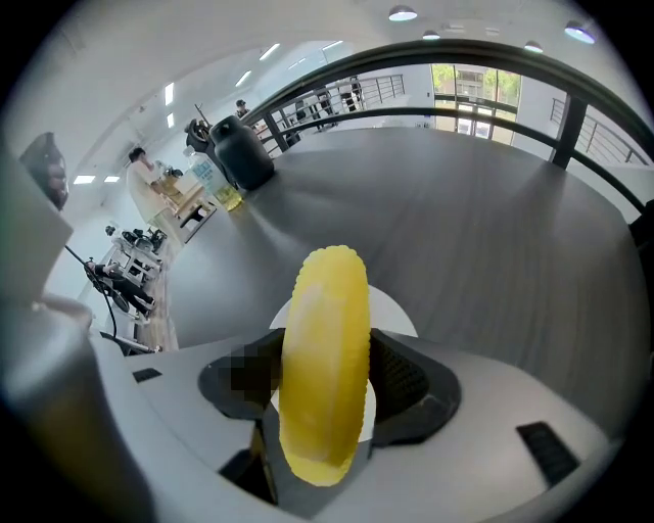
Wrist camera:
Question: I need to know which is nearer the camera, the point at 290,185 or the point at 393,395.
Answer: Between the point at 290,185 and the point at 393,395, the one more in the foreground is the point at 393,395.

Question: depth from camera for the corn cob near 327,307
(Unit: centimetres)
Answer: The distance between the lens and the corn cob near 327,307 is 9.7 cm.

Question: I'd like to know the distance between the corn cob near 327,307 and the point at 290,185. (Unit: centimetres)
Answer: The distance separating the corn cob near 327,307 and the point at 290,185 is roughly 34.8 cm.

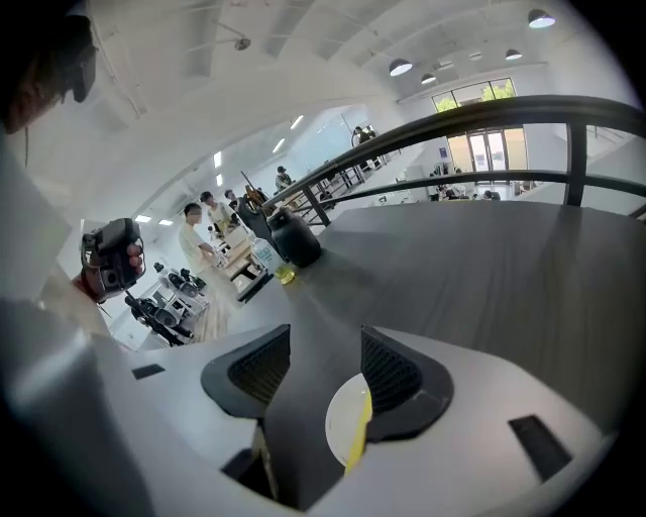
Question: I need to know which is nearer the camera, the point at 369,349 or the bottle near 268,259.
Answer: Between the point at 369,349 and the bottle near 268,259, the one more in the foreground is the point at 369,349.

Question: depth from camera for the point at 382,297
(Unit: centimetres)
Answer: The distance between the lens and the point at 382,297 is 30.0 cm.

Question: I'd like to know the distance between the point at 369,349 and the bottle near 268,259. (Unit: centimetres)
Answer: The distance separating the point at 369,349 and the bottle near 268,259 is roughly 45.7 cm.

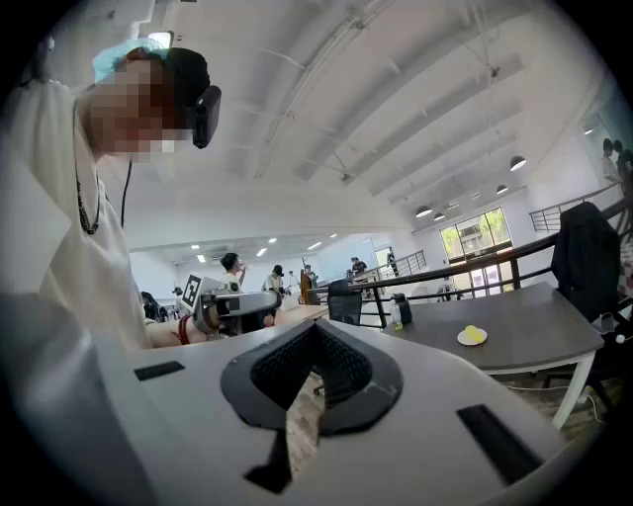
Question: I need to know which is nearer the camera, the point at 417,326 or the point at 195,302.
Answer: Between the point at 417,326 and the point at 195,302, the one more in the foreground is the point at 195,302.

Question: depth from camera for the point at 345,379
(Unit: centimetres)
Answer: The distance between the lens and the point at 345,379 is 7.3 cm.

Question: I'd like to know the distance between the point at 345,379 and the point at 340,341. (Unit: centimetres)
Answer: The distance separating the point at 345,379 and the point at 340,341 is roughly 2.5 cm.

